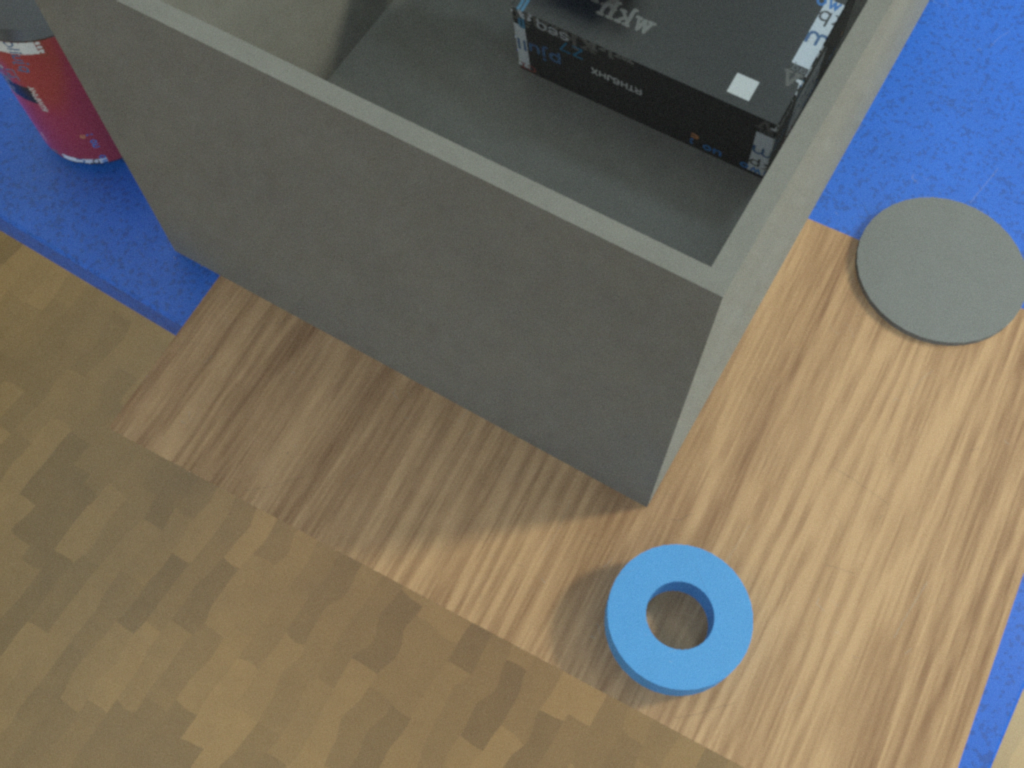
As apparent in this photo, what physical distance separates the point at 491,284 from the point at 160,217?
0.237m

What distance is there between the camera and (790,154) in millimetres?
362

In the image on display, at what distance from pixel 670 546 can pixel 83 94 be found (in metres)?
0.389

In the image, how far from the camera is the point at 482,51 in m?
0.658

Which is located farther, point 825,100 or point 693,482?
point 693,482

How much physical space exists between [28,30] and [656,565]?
40.5cm

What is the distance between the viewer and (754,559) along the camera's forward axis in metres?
0.529

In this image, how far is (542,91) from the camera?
645mm

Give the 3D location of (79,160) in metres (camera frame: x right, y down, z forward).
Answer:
(-0.251, -0.130, 0.622)

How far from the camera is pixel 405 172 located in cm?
38.3

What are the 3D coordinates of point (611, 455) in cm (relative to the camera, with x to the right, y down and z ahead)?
(4.7, 3.4, 50.7)

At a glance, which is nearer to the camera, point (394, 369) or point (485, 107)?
point (394, 369)

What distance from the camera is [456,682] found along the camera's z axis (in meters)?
1.406

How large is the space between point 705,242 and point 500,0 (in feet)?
0.698

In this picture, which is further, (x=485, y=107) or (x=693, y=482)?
(x=485, y=107)

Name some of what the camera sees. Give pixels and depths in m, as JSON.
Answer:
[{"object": "coaster", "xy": [940, 271], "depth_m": 0.591}]

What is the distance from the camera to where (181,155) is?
48.2 cm

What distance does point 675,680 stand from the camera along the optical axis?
487 mm
